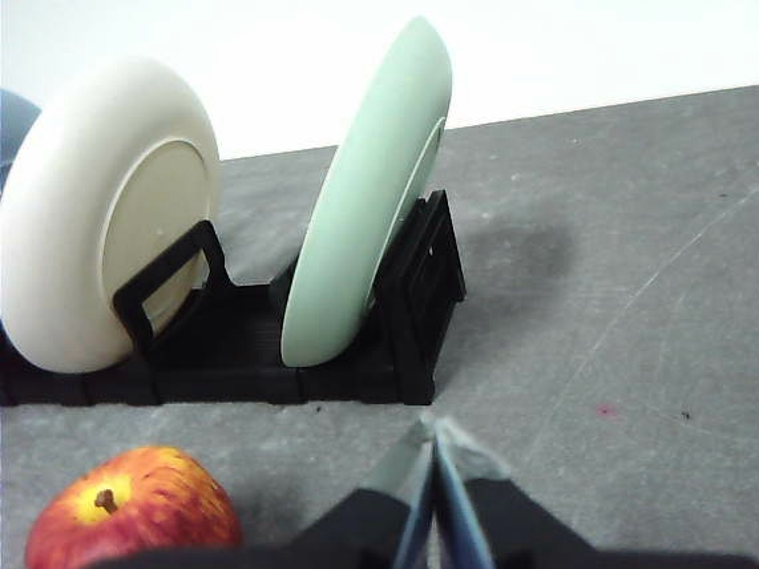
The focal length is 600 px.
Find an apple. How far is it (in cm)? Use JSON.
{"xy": [152, 497], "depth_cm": 21.8}
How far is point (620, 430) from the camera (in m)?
0.29
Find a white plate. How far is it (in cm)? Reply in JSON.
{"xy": [113, 176], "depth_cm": 31.4}
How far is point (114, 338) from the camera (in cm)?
36.0
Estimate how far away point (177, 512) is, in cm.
21.8
